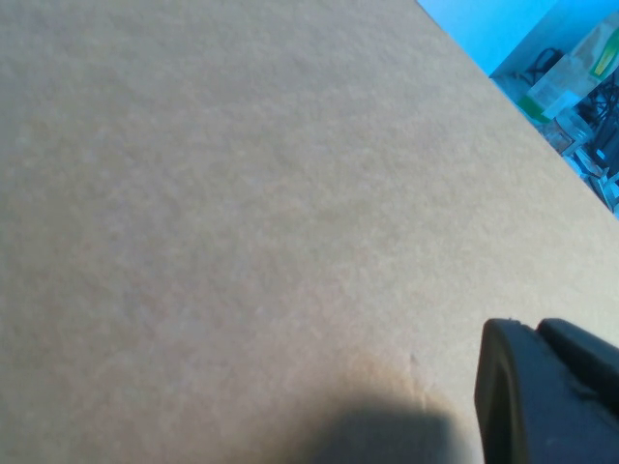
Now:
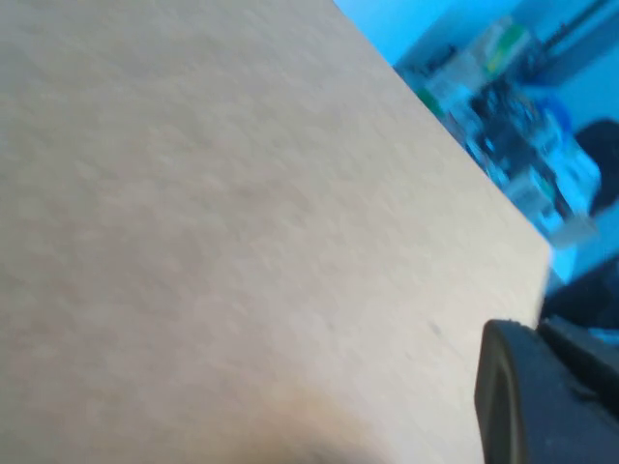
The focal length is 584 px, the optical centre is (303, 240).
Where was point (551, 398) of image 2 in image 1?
on the gripper
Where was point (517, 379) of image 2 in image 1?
on the gripper
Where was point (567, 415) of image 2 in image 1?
on the gripper
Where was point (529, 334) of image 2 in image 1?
on the gripper
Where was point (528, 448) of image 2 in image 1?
on the gripper
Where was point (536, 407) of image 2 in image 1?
on the gripper
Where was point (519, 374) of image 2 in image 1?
on the gripper
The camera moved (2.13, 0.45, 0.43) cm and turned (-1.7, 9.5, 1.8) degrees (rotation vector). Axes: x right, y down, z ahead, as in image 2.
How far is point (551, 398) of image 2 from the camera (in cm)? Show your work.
In image 1: it moves with the camera, so can't triangulate
Depth by eye ≈ 8.4 cm
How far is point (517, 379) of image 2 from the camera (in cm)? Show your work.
In image 1: it moves with the camera, so can't triangulate
Depth by eye ≈ 9.0 cm
